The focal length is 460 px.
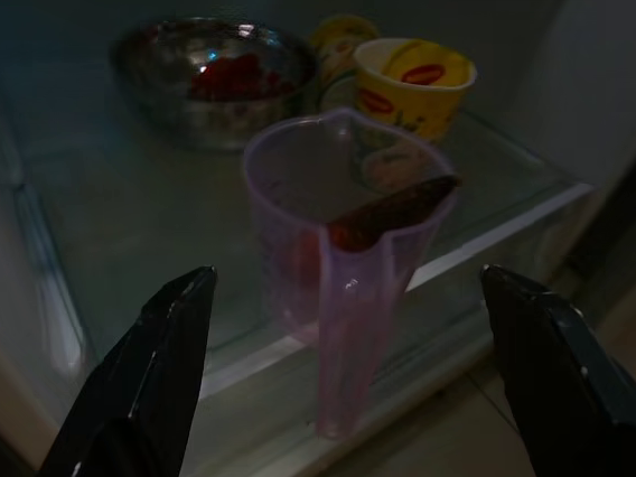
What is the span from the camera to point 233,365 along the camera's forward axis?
268 millimetres

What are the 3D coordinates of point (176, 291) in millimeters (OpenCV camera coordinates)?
(-28, 11, 91)

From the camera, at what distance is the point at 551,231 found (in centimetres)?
44.9

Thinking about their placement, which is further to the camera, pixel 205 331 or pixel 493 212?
pixel 493 212

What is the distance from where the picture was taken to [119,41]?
0.372m

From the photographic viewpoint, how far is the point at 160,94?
1.200 ft

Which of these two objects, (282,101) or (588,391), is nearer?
(588,391)

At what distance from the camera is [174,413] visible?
0.259 feet

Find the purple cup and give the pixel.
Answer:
(337, 260)

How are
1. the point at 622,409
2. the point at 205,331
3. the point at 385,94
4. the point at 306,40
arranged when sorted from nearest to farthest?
the point at 622,409, the point at 205,331, the point at 385,94, the point at 306,40

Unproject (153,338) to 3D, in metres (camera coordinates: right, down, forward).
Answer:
(-0.028, 0.017, 0.077)

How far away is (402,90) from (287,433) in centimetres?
32.6

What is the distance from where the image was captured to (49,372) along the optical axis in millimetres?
199

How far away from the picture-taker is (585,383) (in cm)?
6.9

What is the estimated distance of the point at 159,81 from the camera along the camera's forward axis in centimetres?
39.8

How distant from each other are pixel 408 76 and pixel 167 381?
0.357 metres

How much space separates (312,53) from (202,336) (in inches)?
15.61

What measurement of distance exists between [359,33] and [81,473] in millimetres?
473
